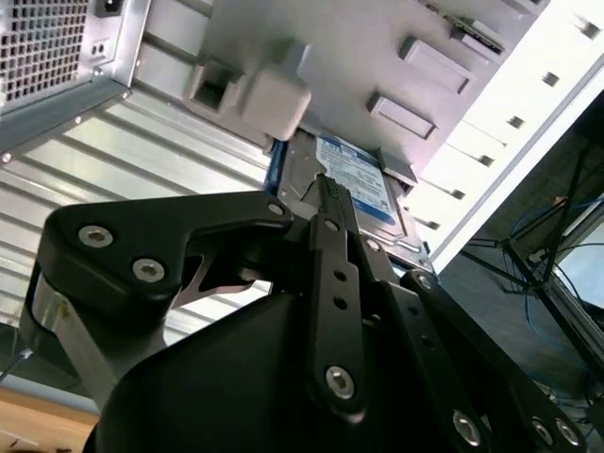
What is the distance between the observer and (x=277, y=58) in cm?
29.6

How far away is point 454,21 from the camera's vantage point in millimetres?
263

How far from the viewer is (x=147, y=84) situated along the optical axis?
317 millimetres

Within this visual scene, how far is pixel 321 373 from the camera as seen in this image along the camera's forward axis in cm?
6.4

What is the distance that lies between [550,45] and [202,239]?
327mm

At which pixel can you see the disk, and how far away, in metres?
[363,184], 0.263 metres

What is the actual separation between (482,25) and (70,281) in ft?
0.962

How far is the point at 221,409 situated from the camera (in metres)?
0.058

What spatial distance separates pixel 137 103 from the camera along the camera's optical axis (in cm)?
32.6

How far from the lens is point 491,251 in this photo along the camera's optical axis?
1.290m

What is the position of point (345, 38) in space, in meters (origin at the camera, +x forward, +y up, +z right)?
(0.286, 0.144, 0.035)

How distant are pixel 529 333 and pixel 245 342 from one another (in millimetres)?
1855

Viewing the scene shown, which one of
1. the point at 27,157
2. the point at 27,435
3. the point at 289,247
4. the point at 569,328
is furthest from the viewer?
the point at 569,328

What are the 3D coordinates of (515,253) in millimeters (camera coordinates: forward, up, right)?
(1175, -92, 681)

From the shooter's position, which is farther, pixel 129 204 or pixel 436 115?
pixel 436 115

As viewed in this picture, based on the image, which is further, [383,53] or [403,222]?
[383,53]

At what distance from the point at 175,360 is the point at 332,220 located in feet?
0.242

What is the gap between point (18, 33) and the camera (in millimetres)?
181
